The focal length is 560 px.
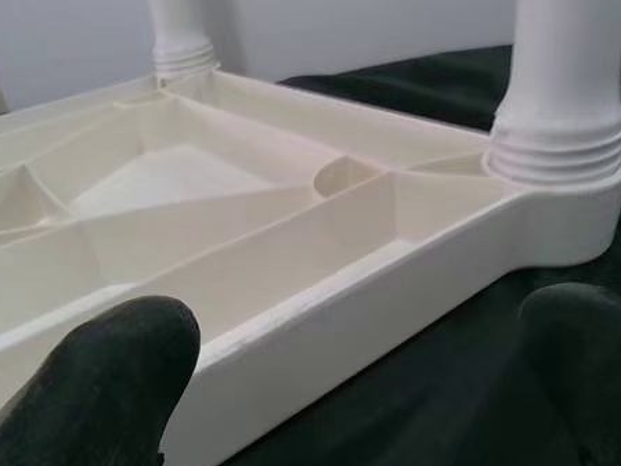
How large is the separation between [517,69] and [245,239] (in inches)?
4.72

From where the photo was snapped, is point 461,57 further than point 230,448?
Yes

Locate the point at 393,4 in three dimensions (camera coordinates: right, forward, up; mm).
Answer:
(69, 473, 189)

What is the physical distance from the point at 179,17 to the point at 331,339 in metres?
0.41

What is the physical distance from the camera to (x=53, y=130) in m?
0.38

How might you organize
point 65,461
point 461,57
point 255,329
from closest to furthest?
point 65,461 < point 255,329 < point 461,57

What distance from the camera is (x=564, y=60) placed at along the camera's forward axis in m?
0.20

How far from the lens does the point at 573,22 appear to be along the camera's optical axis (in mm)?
193

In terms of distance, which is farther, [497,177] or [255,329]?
[497,177]

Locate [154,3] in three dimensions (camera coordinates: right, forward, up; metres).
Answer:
(-0.135, 0.492, 0.198)

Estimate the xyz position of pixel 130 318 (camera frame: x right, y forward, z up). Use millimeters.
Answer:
(-27, 85, -13)

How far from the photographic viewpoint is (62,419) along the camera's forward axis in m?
0.06

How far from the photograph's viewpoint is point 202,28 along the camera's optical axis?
49.6 centimetres

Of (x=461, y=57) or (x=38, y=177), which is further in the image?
(x=461, y=57)

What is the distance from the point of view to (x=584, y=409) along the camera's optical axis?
3.16 inches

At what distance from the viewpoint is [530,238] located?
209mm

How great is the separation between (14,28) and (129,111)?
244mm

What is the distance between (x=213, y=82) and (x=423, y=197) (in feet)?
0.89

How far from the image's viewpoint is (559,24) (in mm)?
195

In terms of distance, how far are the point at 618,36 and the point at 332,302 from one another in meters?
0.14

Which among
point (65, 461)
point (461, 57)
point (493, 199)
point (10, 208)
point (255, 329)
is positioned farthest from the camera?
point (461, 57)

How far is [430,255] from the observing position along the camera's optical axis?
180mm

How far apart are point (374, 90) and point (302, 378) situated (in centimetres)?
31.8
